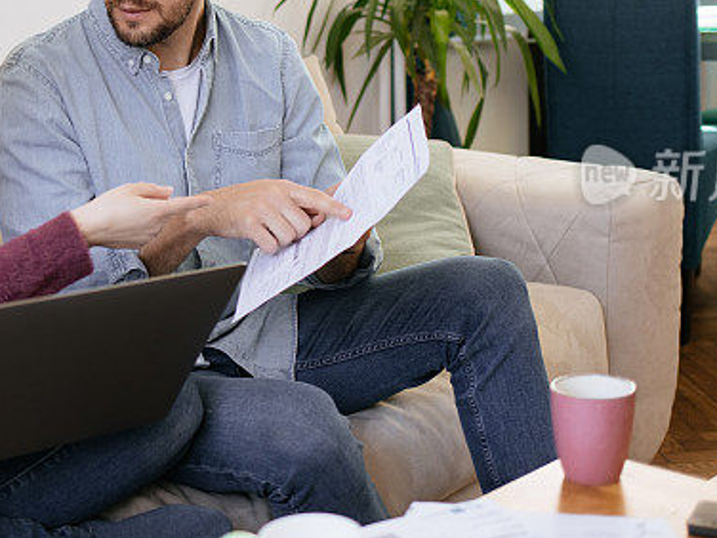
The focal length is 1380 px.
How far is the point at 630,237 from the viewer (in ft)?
7.58

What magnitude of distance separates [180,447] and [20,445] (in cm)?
26

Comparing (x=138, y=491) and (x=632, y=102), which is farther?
(x=632, y=102)

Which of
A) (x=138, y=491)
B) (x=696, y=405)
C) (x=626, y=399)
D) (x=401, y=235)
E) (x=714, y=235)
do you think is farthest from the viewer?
(x=714, y=235)

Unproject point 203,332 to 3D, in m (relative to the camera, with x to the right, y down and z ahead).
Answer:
(-0.16, 0.06, 1.39)

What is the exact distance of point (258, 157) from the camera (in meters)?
1.87

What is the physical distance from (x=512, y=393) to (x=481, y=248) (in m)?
0.74

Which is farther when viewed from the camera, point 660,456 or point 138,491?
point 660,456

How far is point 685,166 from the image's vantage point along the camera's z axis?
3.25 m

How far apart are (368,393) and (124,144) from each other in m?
0.47

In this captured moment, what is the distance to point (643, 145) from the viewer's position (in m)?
3.26

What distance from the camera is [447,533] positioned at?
117cm

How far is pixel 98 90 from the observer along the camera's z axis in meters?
1.76

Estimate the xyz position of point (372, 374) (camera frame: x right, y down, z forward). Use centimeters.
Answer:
(2, 14, 184)

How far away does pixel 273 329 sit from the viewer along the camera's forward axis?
5.96 ft

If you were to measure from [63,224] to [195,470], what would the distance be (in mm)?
380

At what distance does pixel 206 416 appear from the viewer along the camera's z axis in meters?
1.61

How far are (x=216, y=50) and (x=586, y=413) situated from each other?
2.70 ft

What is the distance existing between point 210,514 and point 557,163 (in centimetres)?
117

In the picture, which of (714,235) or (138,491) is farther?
(714,235)

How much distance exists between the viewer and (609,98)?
329 centimetres

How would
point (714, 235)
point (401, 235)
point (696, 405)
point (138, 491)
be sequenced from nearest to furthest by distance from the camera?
point (138, 491) → point (401, 235) → point (696, 405) → point (714, 235)

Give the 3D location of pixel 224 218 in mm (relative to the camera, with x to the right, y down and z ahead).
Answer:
(-155, -58, 1586)
